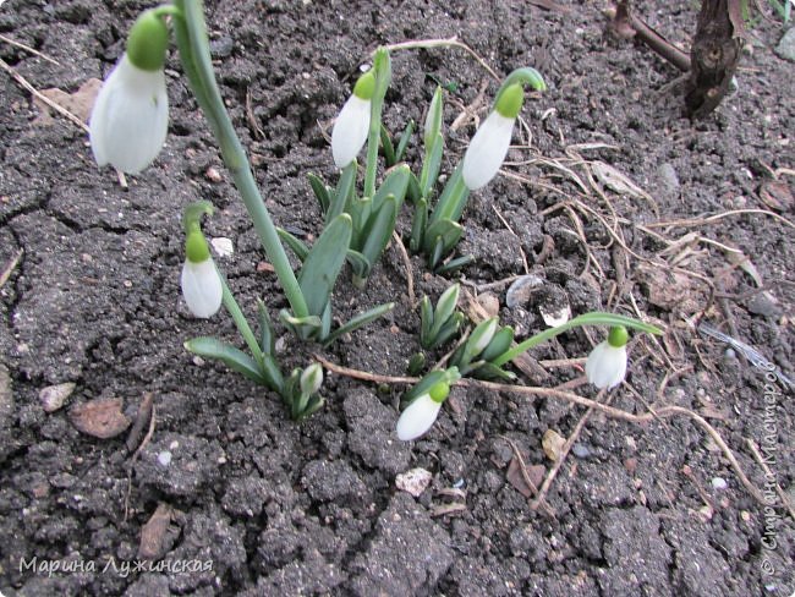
Give me the depth of the snowdrop flower located at (133, 102). (Unit: m)
=> Maybe 0.199 m.
open gripper how much for the snowdrop flower located at (133, 102), in m?
=> 0.014 m
distance from camera to the dead leaf fragment located at (69, 102), in m?
=> Close to 0.328 m.
Along whichever side is longest, how long is the snowdrop flower located at (133, 102), in m?
=> 0.031 m end to end.
